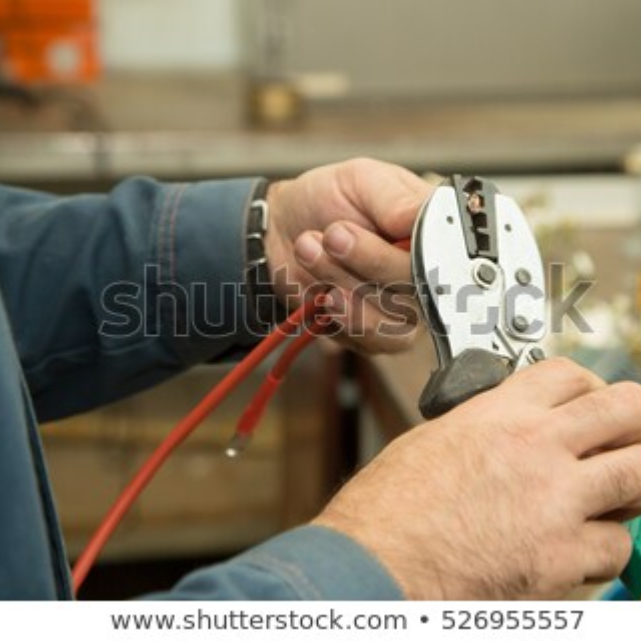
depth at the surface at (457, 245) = 88.7 cm
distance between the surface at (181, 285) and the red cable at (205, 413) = 7.4 cm
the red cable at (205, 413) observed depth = 110.4 cm
